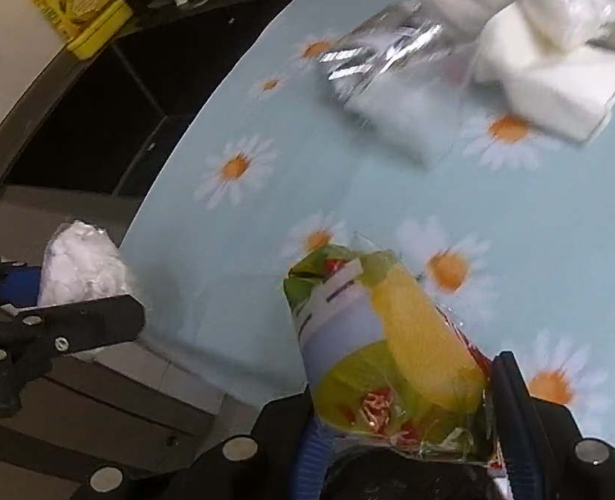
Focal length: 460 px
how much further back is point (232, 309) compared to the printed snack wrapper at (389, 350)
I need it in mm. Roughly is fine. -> 162 mm
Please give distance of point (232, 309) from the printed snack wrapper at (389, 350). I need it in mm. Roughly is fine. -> 173 mm
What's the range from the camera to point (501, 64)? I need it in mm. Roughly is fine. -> 209 mm
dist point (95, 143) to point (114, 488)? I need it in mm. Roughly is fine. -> 733 mm
